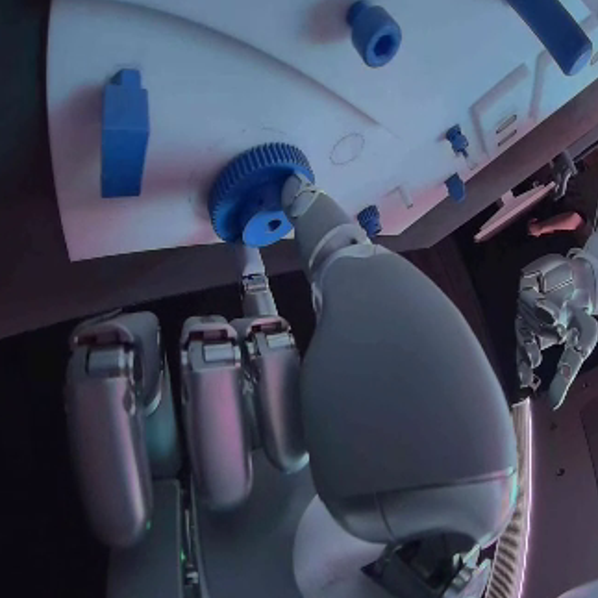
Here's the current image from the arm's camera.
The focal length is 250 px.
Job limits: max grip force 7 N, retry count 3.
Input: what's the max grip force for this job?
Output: The max grip force is 7 N.
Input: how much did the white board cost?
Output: can't tell from the photo
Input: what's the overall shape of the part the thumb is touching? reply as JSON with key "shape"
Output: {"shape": "round"}
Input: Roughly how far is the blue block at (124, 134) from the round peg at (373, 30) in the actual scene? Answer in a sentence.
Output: My estimate is 0.07 m.
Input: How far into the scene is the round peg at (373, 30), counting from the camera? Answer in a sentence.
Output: The depth is 0.05 m.
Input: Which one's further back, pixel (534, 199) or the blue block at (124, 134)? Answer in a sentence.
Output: That's pixel (534, 199).
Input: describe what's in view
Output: A grey robotic hand is gripping a blue toothed part at a white board with other blue parts on it, and another robotic hand is visible on the right.
